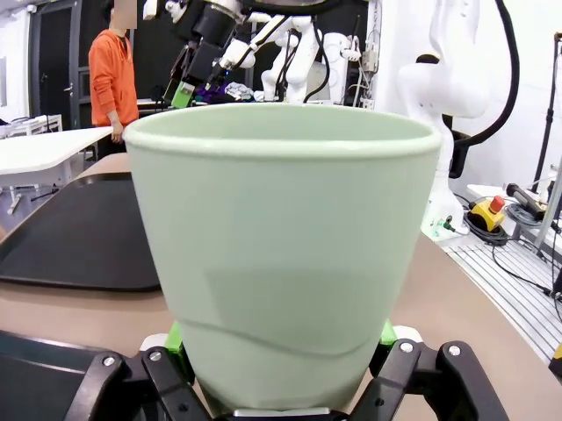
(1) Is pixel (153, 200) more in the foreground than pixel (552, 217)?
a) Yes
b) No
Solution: a) Yes
